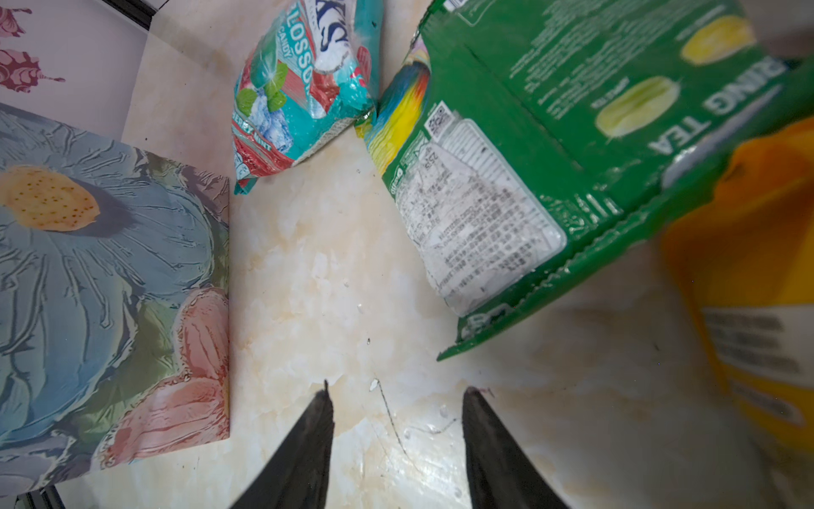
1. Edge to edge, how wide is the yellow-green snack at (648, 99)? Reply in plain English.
For the yellow-green snack at (648, 99), the width is 0.4 inches.
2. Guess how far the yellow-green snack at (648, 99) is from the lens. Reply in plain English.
Looking through the camera, the yellow-green snack at (648, 99) is about 3.0 inches away.
